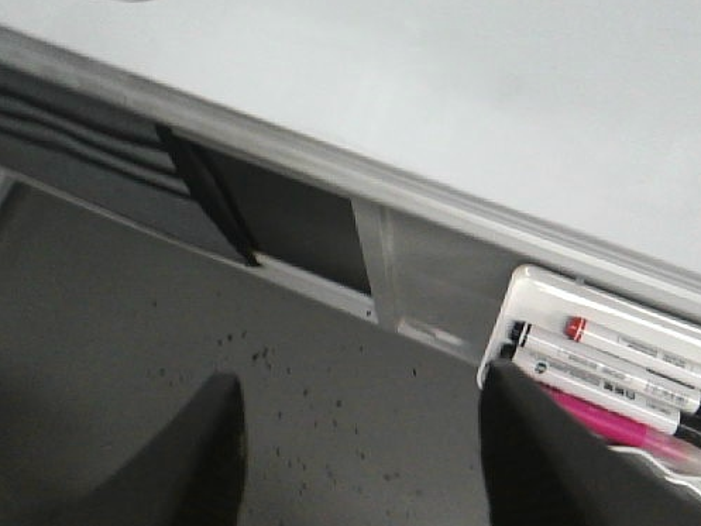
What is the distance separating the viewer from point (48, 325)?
1.19m

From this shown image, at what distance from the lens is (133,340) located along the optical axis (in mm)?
1169

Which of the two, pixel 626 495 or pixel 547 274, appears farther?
pixel 547 274

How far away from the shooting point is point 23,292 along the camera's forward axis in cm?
121.4

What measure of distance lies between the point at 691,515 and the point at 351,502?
3.381 ft

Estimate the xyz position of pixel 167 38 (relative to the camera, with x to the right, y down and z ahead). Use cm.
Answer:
(-8.4, -10.3, 31.6)

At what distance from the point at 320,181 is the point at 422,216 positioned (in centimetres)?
5.2

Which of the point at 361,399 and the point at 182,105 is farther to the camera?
the point at 361,399

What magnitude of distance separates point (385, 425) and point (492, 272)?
0.66 m

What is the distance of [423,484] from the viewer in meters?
1.05

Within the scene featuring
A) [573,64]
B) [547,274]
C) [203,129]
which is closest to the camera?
[573,64]

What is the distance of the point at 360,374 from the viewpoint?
1.11 meters

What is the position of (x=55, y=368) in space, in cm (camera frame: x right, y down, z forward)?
(-48.5, 17.3, 116.6)

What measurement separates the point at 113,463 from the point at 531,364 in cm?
87.0

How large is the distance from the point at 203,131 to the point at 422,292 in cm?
28.7

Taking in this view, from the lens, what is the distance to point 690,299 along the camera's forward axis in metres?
0.28

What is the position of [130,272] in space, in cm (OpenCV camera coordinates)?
(-38.0, 1.6, 120.8)

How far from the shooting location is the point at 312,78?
0.30 metres

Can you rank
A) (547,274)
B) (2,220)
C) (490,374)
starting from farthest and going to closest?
1. (2,220)
2. (547,274)
3. (490,374)

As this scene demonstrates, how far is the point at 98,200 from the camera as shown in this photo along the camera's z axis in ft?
2.29

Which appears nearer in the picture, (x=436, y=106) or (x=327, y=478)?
(x=436, y=106)

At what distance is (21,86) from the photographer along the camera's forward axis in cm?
49.4

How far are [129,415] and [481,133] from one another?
0.99 m
